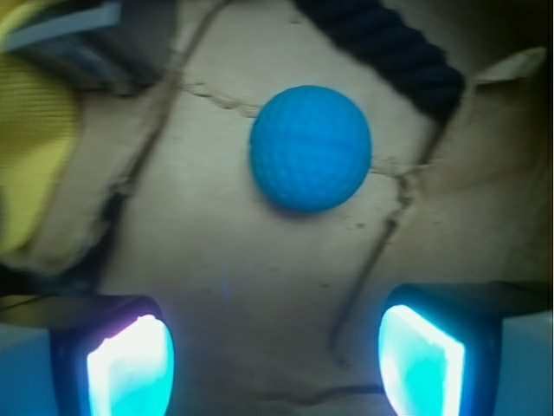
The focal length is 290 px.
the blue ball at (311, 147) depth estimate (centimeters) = 9.1
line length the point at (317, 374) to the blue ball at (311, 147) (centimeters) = 8.9
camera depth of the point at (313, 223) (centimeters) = 11.4
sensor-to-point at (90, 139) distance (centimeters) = 11.1
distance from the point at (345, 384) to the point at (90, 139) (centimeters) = 14.2
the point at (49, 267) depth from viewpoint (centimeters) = 11.1
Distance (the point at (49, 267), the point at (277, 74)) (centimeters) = 12.1
